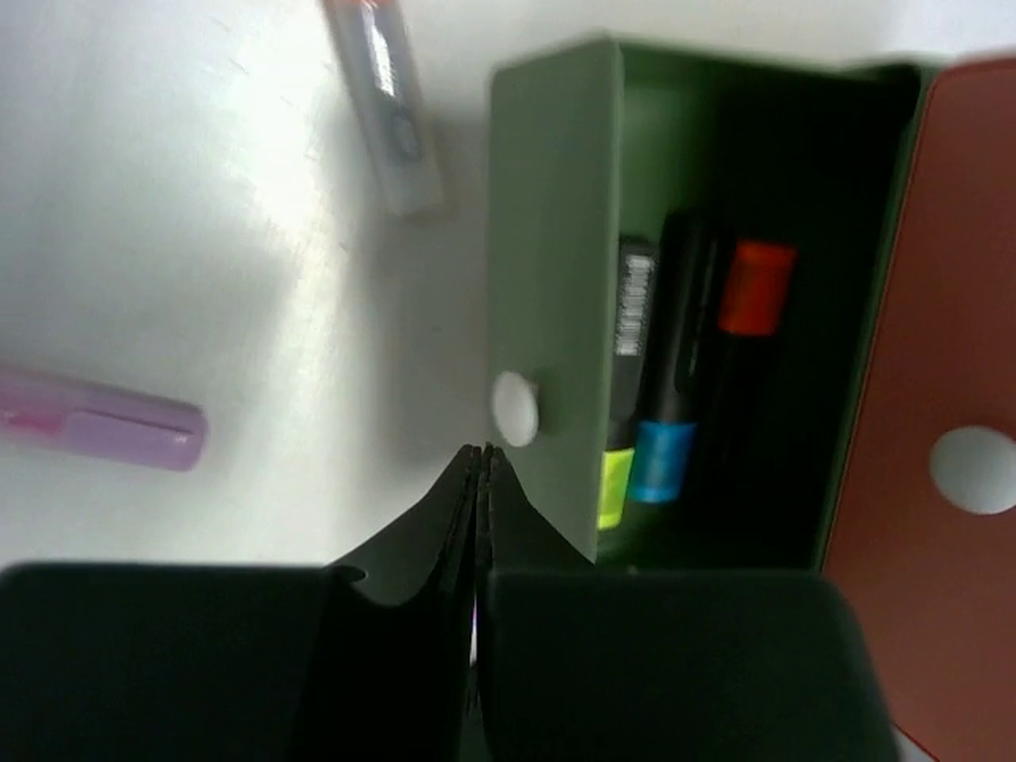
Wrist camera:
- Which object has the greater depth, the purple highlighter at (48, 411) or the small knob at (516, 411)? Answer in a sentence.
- From the camera's viewpoint, the farther of the purple highlighter at (48, 411) and the small knob at (516, 411) is the purple highlighter.
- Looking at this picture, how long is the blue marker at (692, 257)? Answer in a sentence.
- From one end to the other, the blue marker at (692, 257) is roughly 105 mm.
